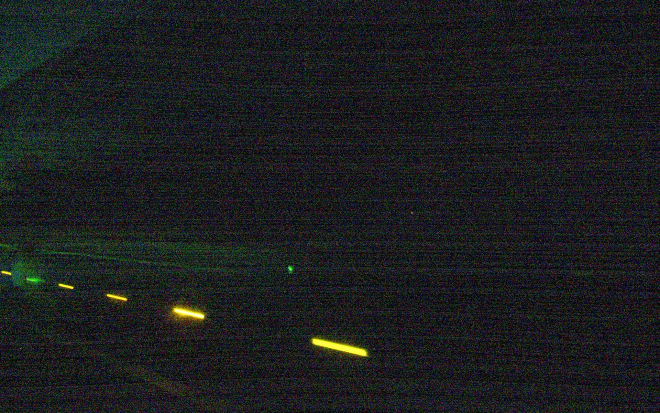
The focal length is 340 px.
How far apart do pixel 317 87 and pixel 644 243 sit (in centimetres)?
209

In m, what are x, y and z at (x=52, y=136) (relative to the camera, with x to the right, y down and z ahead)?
(-4.10, -1.09, 4.99)

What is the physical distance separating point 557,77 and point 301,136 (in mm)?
1582

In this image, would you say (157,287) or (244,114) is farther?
(157,287)

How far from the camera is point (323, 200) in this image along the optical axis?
238cm

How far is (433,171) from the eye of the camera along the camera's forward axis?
81.1 inches

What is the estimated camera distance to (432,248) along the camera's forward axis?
6.75 ft

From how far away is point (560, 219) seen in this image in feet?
5.63

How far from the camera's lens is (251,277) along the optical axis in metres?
2.84

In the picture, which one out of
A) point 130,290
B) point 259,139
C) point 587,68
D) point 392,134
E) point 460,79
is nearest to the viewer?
point 587,68

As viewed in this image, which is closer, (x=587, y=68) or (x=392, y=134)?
(x=587, y=68)

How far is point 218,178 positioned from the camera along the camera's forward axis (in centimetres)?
315

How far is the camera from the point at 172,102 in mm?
3416

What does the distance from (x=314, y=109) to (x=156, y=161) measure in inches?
81.9

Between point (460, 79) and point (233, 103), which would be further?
point (233, 103)

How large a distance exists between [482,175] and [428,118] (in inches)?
17.9

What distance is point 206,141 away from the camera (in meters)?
3.13

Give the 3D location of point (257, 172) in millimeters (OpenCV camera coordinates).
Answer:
(-621, -329, 2890)

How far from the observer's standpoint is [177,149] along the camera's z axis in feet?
11.7

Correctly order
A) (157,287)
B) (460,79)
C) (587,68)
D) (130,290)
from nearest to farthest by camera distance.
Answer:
1. (587,68)
2. (460,79)
3. (157,287)
4. (130,290)

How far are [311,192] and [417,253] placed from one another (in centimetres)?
90

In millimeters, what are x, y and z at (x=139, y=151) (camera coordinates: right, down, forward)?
(-2068, -636, 3649)

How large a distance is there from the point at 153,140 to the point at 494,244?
11.2 ft
